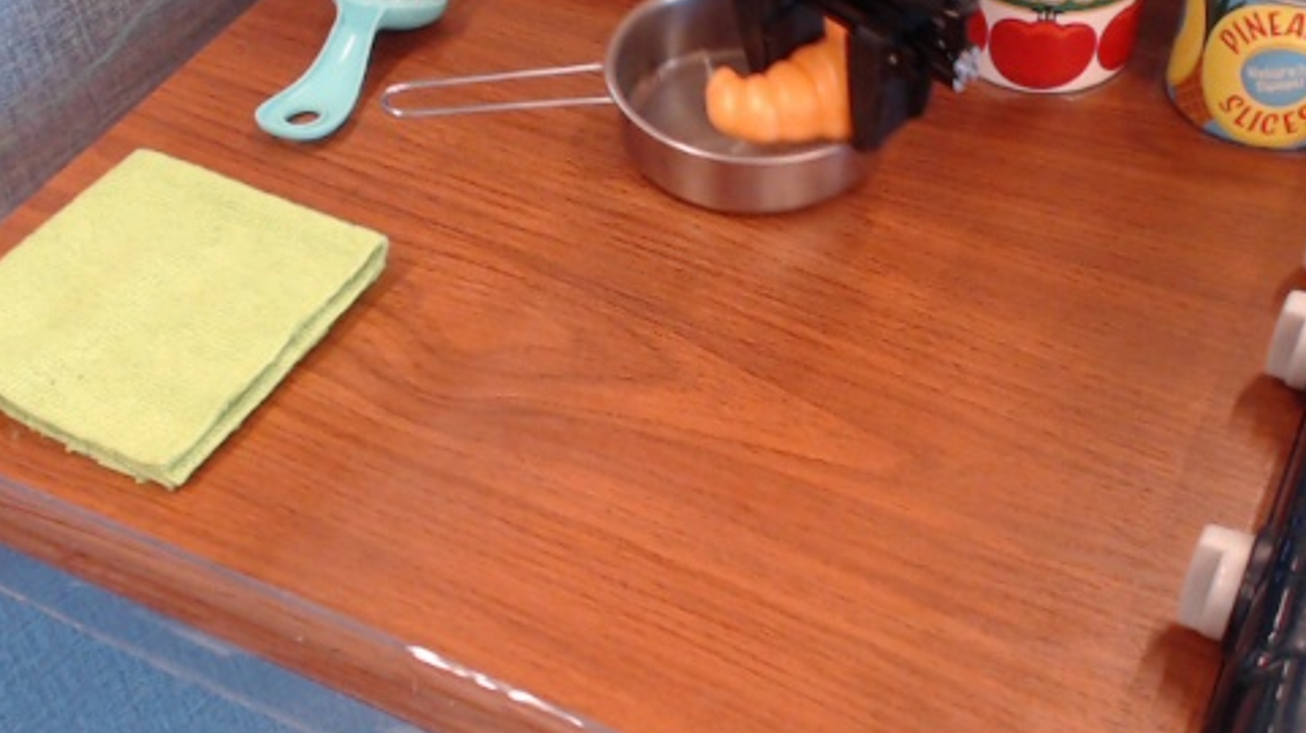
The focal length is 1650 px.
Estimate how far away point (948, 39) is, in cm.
45.8
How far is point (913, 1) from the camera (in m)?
0.451
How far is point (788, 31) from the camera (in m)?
0.519
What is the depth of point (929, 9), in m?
0.450
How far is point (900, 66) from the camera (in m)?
0.469
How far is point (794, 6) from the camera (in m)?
0.514
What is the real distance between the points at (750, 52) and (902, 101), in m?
0.052
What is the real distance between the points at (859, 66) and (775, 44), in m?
0.049
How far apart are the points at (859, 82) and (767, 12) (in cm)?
4.3
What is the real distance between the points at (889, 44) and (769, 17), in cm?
5.8
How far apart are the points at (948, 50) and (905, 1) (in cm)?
1.9
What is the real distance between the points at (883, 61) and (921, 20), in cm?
1.5
